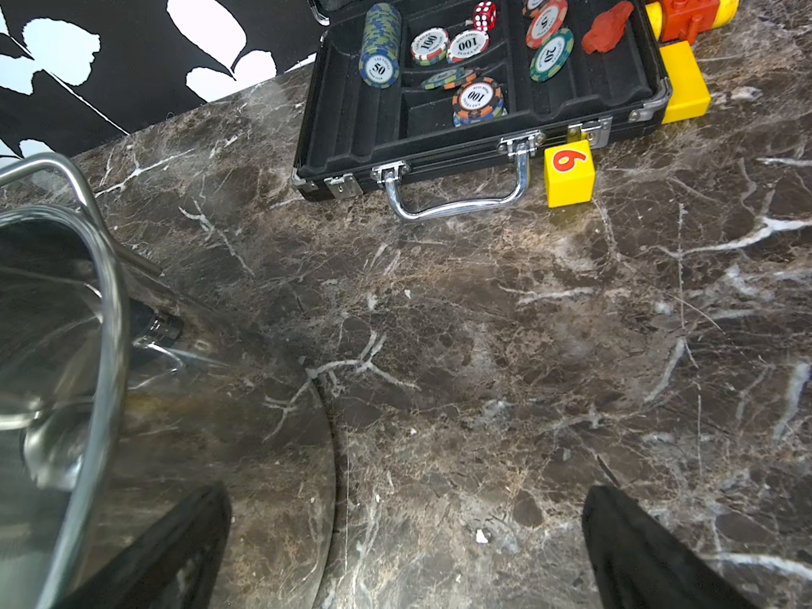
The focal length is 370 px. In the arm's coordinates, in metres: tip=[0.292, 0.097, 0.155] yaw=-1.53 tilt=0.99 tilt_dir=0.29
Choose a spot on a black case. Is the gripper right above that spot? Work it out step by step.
Black case: pixel (368, 128)
Where the gripper would land: (487, 497)
Gap right in the image ≈ -0.076 m
Gap up in the image ≈ 0.278 m
Image right, in the arm's axes = (cos(yaw), sin(yaw)) = (cos(-1.53), sin(-1.53)) = (0.041, -0.999)
Image up, in the arm's axes = (-sin(yaw), cos(yaw)) = (0.999, 0.041)
Move = gap right × image right + gap up × image up = -0.076 × (0.041, -0.999) + 0.278 × (0.999, 0.041) = (0.275, 0.087) m
Target = tip + move = (0.292, 0.097) + (0.275, 0.087) = (0.567, 0.184) m
Distance to move = √(0.275² + 0.087²) = 0.288 m
Lined up (within 0.02 m)? 0.288 ≥ 0.02, so no
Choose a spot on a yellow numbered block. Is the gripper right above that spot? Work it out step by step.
Yellow numbered block: pixel (567, 160)
Where the gripper would land: (487, 497)
Gap right in the image ≈ 0.075 m
Gap up in the image ≈ 0.181 m
Image right, in the arm's axes = (cos(yaw), sin(yaw)) = (cos(-1.53), sin(-1.53)) = (0.041, -0.999)
Image up, in the arm's axes = (-sin(yaw), cos(yaw)) = (0.999, 0.041)
Move = gap right × image right + gap up × image up = 0.075 × (0.041, -0.999) + 0.181 × (0.999, 0.041) = (0.184, -0.068) m
Target = tip + move = (0.292, 0.097) + (0.184, -0.068) = (0.476, 0.029) m
Distance to move = √(0.184² + (-0.068)²) = 0.196 m
Lined up (within 0.02 m)? 0.196 ≥ 0.02, so no
